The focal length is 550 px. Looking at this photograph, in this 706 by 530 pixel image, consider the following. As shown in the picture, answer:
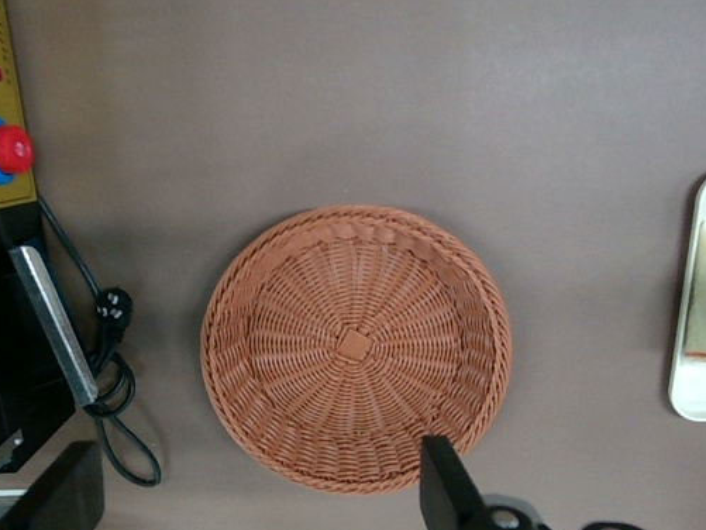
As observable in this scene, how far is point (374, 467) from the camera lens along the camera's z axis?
1.840 feet

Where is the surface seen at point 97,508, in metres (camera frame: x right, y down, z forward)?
(-0.066, 0.063, 0.139)

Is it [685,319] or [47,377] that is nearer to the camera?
[47,377]

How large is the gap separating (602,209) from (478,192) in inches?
4.83

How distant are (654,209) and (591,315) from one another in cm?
11.9

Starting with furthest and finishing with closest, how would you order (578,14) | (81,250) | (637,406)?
(637,406) → (81,250) → (578,14)

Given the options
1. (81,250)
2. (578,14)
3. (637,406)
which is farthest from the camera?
(637,406)

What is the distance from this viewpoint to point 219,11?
49.3cm

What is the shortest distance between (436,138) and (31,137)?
15.41 inches

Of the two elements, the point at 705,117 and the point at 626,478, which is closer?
the point at 705,117

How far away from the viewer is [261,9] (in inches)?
19.42

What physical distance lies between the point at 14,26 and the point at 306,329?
1.301 feet

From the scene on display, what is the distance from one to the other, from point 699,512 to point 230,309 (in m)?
0.564

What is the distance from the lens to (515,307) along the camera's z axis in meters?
0.563

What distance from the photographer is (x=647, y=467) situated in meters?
0.607

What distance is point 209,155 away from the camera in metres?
0.523

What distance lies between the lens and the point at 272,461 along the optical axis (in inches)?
21.50

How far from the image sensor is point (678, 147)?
1.728 feet

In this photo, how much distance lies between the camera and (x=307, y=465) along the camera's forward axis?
557 millimetres

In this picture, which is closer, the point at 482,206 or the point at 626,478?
the point at 482,206

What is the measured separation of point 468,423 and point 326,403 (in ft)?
0.477

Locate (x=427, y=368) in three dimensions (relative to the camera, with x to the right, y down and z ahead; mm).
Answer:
(76, 106, 560)

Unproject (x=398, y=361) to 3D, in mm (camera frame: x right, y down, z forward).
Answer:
(45, 98, 558)
